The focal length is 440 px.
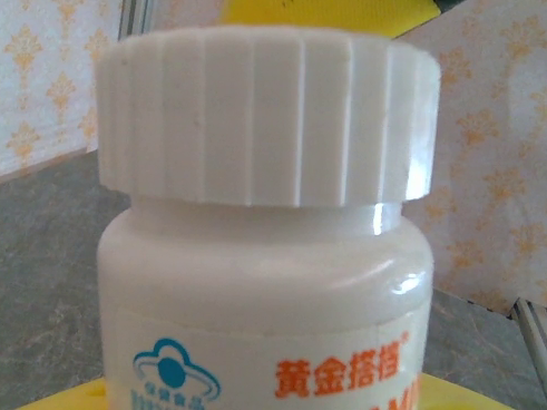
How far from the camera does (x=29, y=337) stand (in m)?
0.355

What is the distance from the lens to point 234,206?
0.051 m

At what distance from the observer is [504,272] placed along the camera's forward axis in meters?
0.694

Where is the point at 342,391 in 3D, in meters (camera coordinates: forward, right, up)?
(0.052, 0.008, -0.022)

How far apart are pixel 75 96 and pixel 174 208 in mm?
698

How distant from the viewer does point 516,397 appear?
477 millimetres

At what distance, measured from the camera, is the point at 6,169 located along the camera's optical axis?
1.901 ft

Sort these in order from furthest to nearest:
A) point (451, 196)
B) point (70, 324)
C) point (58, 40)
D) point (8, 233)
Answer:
point (451, 196) → point (58, 40) → point (8, 233) → point (70, 324)

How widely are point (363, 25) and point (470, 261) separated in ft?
2.194

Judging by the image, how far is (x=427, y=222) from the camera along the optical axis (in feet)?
2.298

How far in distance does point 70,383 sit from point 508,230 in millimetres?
626

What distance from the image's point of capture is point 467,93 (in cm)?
62.7

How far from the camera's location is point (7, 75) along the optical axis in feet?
1.746

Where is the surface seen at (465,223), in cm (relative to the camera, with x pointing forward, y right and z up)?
(68.6, 29.6, -2.9)

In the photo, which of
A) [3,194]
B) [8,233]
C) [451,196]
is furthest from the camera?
[451,196]

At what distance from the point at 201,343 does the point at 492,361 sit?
573 mm

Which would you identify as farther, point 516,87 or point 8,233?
point 516,87

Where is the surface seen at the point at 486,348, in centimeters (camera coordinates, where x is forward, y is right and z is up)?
(54.4, 26.4, -17.8)

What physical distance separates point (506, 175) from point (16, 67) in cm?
68.1

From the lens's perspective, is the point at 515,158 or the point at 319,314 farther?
the point at 515,158

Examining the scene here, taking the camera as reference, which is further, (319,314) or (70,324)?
(70,324)

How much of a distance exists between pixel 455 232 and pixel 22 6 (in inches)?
26.46

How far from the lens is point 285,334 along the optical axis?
0.049 m
